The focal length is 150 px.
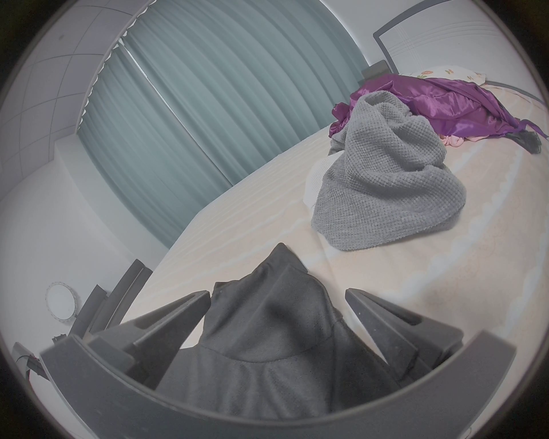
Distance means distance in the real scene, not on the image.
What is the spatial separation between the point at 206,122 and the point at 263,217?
132.5cm

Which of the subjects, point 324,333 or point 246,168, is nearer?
point 324,333

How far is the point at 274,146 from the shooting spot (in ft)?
4.054

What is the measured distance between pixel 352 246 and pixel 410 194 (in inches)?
2.79

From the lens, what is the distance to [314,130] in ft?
3.773

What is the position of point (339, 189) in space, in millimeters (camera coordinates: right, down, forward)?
(70, -32, 151)

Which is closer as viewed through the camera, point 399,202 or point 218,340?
point 399,202

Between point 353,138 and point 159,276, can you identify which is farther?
point 159,276

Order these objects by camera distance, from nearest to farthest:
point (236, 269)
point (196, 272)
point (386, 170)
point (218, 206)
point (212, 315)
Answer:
point (386, 170), point (212, 315), point (236, 269), point (196, 272), point (218, 206)

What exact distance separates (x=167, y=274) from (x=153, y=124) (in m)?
1.586

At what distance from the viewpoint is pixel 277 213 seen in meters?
0.308

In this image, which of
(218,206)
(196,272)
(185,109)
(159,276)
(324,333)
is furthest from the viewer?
(185,109)

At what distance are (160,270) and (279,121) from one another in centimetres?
135.7

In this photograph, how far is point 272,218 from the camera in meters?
0.306

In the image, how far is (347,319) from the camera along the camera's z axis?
9.6 cm

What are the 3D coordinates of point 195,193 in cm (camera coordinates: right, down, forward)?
(-89.2, -29.2, 155.0)

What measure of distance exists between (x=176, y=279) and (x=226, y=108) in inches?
52.50

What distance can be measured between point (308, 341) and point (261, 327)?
43 millimetres

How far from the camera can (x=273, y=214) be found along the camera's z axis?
316mm

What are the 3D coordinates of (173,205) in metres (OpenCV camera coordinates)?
(-1.280, -0.185, 1.661)

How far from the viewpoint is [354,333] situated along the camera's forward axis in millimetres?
84

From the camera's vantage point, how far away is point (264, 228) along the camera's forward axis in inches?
11.61

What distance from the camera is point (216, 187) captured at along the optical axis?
1489mm
